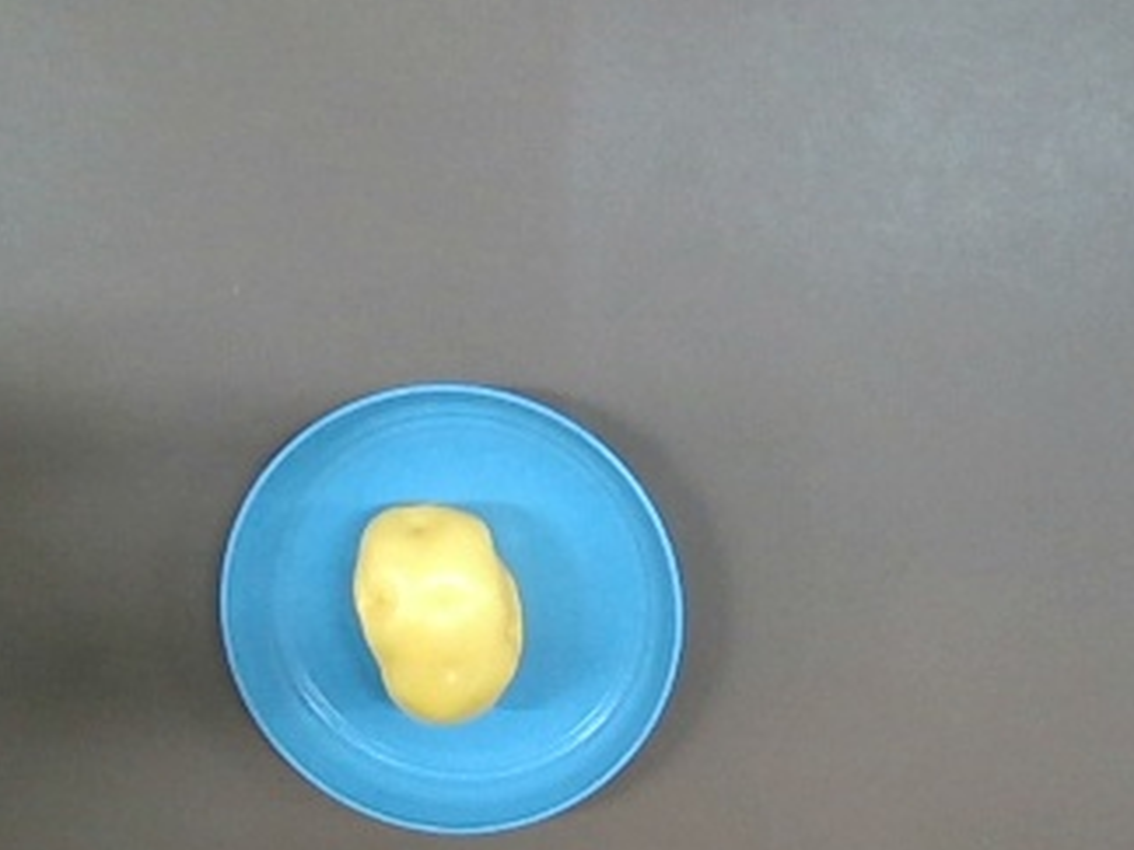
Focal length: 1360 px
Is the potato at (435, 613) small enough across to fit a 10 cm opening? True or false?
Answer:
True
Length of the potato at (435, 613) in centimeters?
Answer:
~9.1 cm
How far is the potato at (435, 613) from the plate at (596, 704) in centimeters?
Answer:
~9.6 cm
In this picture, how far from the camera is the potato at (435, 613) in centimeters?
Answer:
~53.9 cm
